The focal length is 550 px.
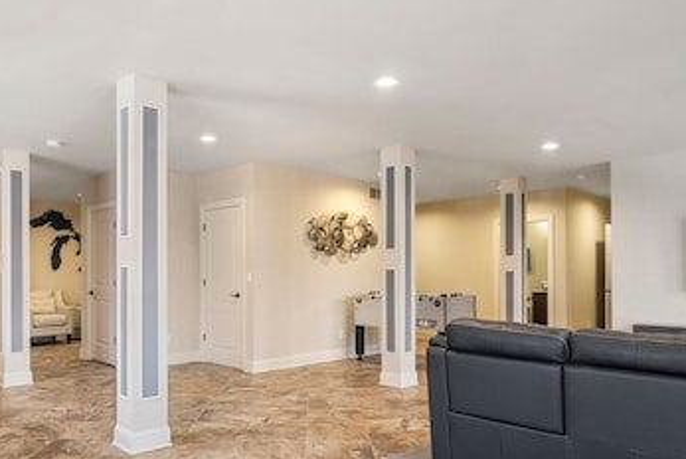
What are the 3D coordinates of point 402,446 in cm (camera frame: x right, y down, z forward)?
(38, 143, 355)

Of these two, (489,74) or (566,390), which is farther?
(489,74)

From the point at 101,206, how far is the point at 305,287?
9.20 feet

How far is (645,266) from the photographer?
20.8 feet

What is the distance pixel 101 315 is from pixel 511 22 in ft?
19.7

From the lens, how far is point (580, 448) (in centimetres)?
241

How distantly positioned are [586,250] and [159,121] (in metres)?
7.50

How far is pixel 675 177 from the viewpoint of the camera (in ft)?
20.4

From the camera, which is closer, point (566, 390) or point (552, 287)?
point (566, 390)

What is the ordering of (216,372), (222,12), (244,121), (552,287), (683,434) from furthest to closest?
(552,287), (216,372), (244,121), (222,12), (683,434)

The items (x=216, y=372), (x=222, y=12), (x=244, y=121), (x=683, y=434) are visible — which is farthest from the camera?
(x=216, y=372)

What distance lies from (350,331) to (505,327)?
4.73 meters

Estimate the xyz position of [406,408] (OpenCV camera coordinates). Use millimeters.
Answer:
(517, 1513, 4563)

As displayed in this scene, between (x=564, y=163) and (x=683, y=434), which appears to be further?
(x=564, y=163)

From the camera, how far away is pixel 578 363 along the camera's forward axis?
8.09 feet

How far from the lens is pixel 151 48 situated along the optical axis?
317 centimetres

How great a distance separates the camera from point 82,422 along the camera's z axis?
4041 millimetres

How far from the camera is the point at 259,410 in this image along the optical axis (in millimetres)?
4437

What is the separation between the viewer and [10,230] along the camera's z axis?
559 cm

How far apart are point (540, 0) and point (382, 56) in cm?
92

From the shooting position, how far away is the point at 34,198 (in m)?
8.50

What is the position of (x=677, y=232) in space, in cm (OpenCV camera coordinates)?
(354, 7, 619)

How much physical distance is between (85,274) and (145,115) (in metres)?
4.56
